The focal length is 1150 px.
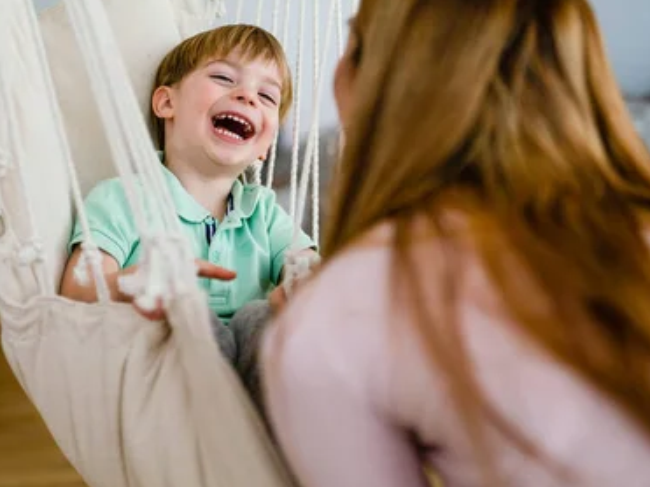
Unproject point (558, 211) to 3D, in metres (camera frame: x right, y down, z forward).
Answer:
(0.13, -0.02, 0.66)

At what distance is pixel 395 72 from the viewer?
28.1 inches

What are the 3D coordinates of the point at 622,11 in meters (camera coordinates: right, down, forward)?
(1.29, -1.00, 4.94)

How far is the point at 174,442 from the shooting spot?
82 cm

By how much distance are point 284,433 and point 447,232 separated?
0.51ft

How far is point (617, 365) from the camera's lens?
0.62 meters

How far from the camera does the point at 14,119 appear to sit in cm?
104

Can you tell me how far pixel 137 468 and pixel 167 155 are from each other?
0.51 meters

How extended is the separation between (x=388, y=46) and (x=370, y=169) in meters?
0.08

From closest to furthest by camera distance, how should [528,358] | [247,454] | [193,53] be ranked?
[528,358] → [247,454] → [193,53]

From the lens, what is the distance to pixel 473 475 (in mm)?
656

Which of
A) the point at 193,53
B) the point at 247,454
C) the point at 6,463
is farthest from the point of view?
the point at 6,463

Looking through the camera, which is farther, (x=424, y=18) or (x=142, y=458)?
(x=142, y=458)

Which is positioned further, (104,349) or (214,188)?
(214,188)

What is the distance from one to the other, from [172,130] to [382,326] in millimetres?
685

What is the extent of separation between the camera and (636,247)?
0.64m

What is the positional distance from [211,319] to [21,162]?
0.29m

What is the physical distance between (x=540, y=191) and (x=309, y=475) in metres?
0.22

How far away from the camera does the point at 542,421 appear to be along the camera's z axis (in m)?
0.63

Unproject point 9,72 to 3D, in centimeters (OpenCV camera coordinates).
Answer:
(-29, -16, 105)

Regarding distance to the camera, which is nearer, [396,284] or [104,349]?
[396,284]

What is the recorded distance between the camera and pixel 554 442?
24.6 inches

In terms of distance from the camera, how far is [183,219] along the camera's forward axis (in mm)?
1232
